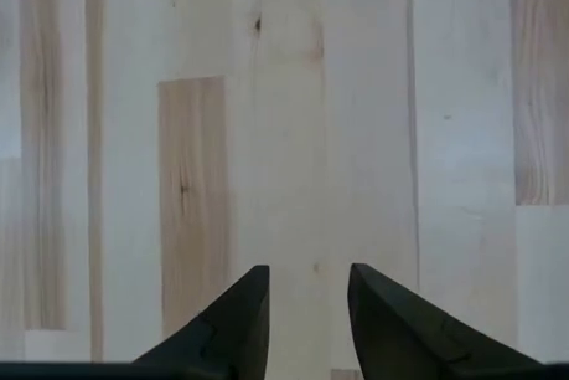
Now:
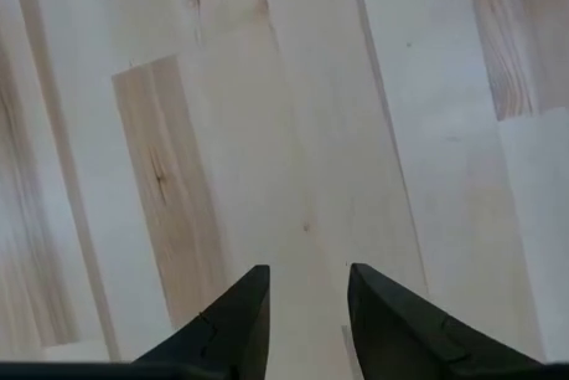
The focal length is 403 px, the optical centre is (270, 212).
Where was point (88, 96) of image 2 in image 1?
[131, 94]
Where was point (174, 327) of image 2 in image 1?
[166, 331]
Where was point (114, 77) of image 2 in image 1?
[161, 83]
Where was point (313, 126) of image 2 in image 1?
[342, 171]
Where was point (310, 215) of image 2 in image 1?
[322, 255]
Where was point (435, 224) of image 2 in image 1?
[439, 288]
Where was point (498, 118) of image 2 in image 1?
[517, 202]
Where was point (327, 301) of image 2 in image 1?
[322, 340]
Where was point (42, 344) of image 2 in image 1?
[26, 326]
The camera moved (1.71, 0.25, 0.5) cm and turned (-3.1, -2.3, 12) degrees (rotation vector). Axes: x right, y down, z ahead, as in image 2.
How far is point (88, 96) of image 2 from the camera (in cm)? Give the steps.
In image 1: (131, 94)
Lens distortion: small
Without the rotation = (131, 94) rotated by (3.1, 2.3, -12) degrees = (123, 102)
Parallax in x = 123 - 88 = 35 px
Pixels from centre = 123 - 270 = -147 px
Depth = (focal length * move right - pixels from centre * move ahead) / parallax = (403 * 1.71 - (-147) * 0.5) / 35 = (689.13 - (-73.5)) / 35 = 762.63 / 35 = 21.8 cm
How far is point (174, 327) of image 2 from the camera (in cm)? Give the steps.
In image 1: (166, 331)
Lens distortion: small
Without the rotation = (166, 331) rotated by (3.1, 2.3, -12) degrees = (208, 324)
Parallax in x = 208 - 174 = 34 px
Pixels from centre = 208 - 270 = -62 px
Depth = (focal length * move right - pixels from centre * move ahead) / parallax = (403 * 1.71 - (-62) * 0.5) / 34 = (689.13 - (-31)) / 34 = 720.13 / 34 = 21.2 cm
